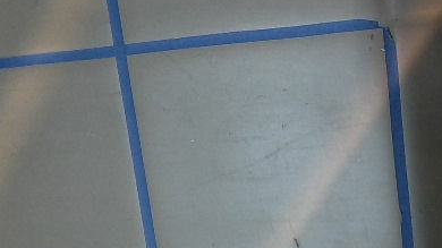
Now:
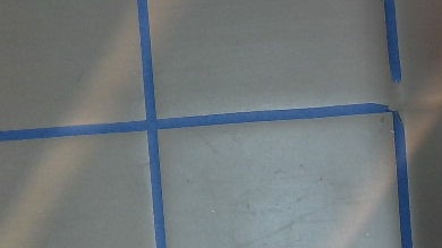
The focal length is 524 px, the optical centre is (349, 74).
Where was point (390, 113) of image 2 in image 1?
[380, 30]
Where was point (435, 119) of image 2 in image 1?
[430, 34]
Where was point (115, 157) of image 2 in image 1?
[83, 87]
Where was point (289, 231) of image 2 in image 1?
[275, 159]
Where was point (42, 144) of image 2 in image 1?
[4, 75]
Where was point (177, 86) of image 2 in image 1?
[144, 7]
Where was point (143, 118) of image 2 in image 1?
[110, 43]
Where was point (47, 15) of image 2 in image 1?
out of view
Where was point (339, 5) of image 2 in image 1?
out of view
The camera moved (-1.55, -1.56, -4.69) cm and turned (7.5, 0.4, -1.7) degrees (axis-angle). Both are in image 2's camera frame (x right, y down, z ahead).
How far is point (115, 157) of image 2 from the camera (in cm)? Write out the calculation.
Match in image 1: (83, 87)
Lens distortion: small
Without the rotation = (83, 87) rotated by (-7.5, -0.4, 1.7) degrees = (74, 148)
Parallax in x = 74 - 115 = -41 px
Pixels from centre = 74 - 349 = -275 px
Depth = (focal length * move right - pixels from centre * move ahead) / parallax = (524 * (-1.55) - (-275) * (-4.69)) / (-41) = (-812.2 - 1289.75) / (-41) = -2101.95 / (-41) = 51.3 cm
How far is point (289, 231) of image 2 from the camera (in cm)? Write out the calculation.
Match in image 1: (275, 159)
Lens distortion: small
Without the rotation = (275, 159) rotated by (-7.5, -0.4, 1.7) degrees = (265, 229)
Parallax in x = 265 - 289 = -24 px
Pixels from centre = 265 - 349 = -84 px
Depth = (focal length * move right - pixels from centre * move ahead) / parallax = (524 * (-1.55) - (-84) * (-4.69)) / (-24) = (-812.2 - 393.96) / (-24) = -1206.16 / (-24) = 50.3 cm
